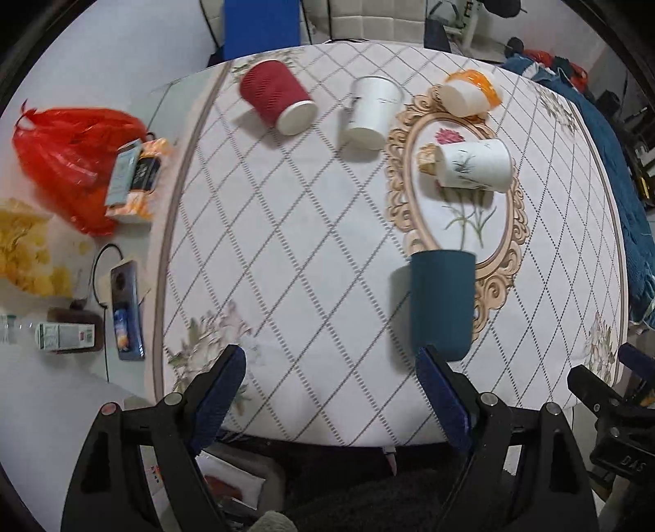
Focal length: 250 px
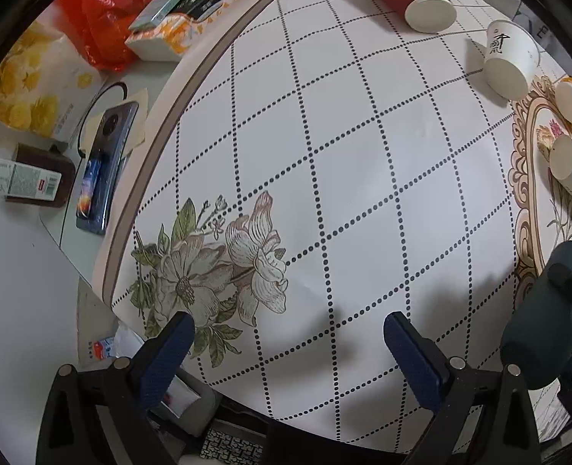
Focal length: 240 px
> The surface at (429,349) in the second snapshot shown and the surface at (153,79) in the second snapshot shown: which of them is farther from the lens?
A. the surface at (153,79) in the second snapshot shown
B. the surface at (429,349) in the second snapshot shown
A.
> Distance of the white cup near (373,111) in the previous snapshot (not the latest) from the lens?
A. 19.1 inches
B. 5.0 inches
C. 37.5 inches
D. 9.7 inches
D.
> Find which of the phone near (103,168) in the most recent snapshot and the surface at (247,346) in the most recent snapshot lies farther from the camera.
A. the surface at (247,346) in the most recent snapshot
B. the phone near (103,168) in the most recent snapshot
B.
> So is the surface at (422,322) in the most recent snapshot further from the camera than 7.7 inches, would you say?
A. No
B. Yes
A.
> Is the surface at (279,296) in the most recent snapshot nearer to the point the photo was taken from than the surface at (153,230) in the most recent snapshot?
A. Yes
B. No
A.
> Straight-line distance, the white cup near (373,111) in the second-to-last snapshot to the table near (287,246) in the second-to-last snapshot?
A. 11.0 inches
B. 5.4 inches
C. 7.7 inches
C.
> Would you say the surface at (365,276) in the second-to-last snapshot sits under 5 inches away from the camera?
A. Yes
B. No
B.
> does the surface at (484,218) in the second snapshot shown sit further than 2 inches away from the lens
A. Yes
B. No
A.
